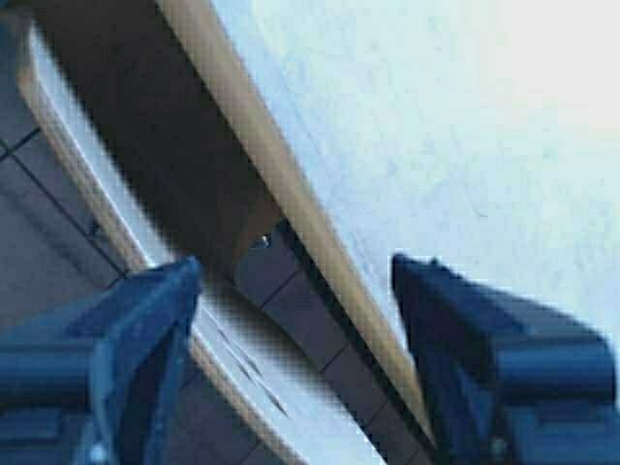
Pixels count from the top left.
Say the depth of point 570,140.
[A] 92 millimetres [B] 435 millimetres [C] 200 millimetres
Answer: [B]
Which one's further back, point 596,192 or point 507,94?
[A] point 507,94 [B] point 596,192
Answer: [B]
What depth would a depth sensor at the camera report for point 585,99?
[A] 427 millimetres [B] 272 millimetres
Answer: [A]
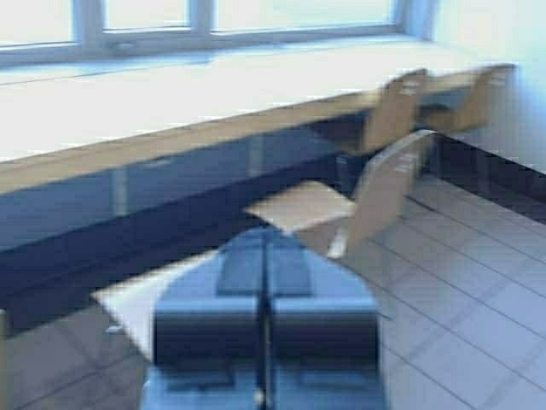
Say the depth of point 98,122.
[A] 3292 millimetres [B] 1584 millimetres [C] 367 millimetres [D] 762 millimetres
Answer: [B]
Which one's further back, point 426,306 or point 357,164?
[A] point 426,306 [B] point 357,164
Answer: [B]
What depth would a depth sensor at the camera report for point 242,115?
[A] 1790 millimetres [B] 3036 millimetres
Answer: [A]
